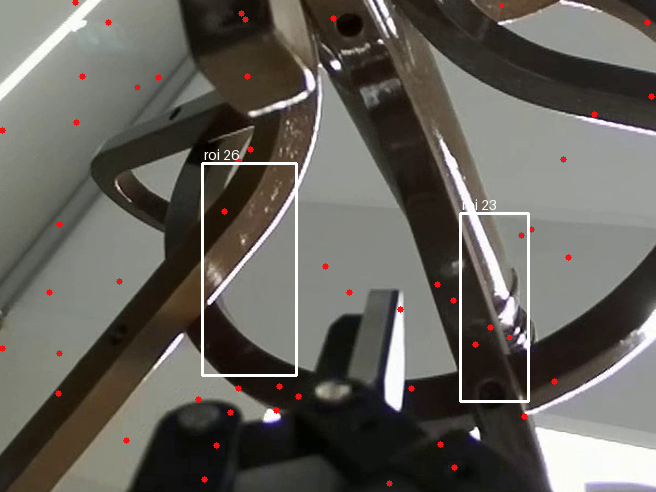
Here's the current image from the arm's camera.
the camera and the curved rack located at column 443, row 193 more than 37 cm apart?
no
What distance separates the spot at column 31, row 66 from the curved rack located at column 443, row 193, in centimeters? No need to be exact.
264 cm
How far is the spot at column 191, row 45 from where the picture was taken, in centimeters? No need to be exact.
12 cm
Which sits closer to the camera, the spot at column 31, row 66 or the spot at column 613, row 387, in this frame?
the spot at column 613, row 387
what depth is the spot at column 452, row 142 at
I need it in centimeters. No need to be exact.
30 cm
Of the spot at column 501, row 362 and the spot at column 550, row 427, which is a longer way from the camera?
the spot at column 550, row 427
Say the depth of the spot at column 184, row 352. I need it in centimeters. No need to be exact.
144 cm
